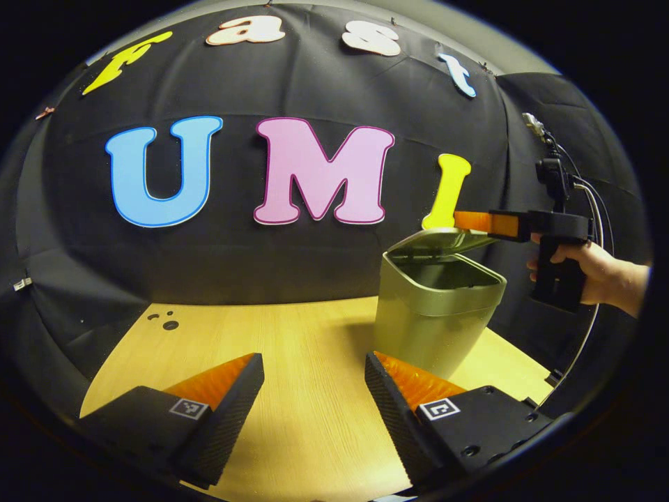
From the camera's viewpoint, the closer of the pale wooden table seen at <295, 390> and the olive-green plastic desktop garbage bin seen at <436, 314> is the olive-green plastic desktop garbage bin.
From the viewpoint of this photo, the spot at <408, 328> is 32.7 cm away.
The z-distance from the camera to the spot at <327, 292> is 68.1 cm.
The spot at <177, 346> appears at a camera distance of 42.8 cm.
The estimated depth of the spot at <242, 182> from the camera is 45.2 cm.
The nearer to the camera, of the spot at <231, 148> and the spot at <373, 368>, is the spot at <373, 368>.
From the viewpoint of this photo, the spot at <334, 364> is 44.8 cm away.
